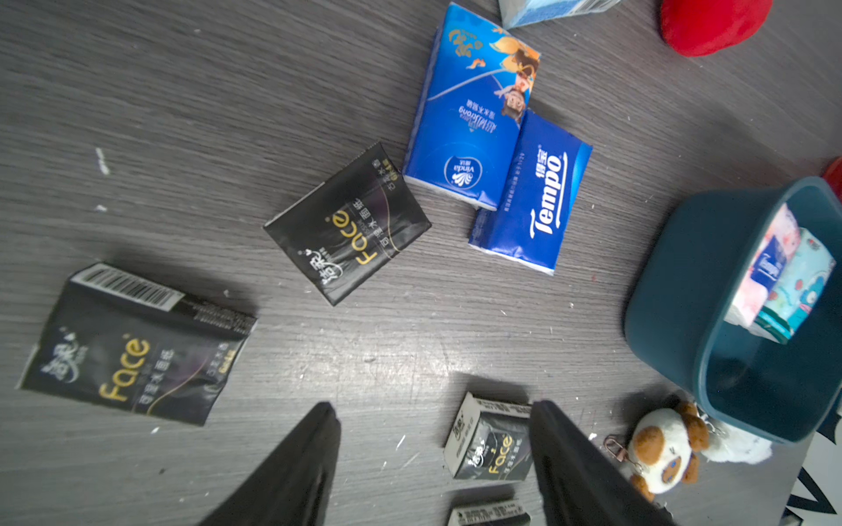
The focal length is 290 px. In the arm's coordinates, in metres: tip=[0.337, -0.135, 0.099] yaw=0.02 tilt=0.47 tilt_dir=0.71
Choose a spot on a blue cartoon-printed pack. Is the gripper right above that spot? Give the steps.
Blue cartoon-printed pack: at (483, 66)
Where the gripper would land: (375, 321)
Error right in the picture ≈ 0.047 m
Error up in the picture ≈ 0.121 m
Picture right, in the arm's axes = (cos(yaw), sin(yaw)) = (cos(0.02), sin(0.02)) = (1.000, 0.020)
Picture up, in the arm's axes = (-sin(yaw), cos(yaw)) = (-0.020, 1.000)
Move = error right × picture right + error up × picture up = 0.047 × (1.000, 0.020) + 0.121 × (-0.020, 1.000) = (0.045, 0.122) m
Target = tip + move = (0.337, -0.135) + (0.045, 0.122) = (0.382, -0.013) m
Distance to move = √(0.045² + 0.122²) = 0.130 m
Lined up (within 0.02 m)? 0.130 ≥ 0.02, so no
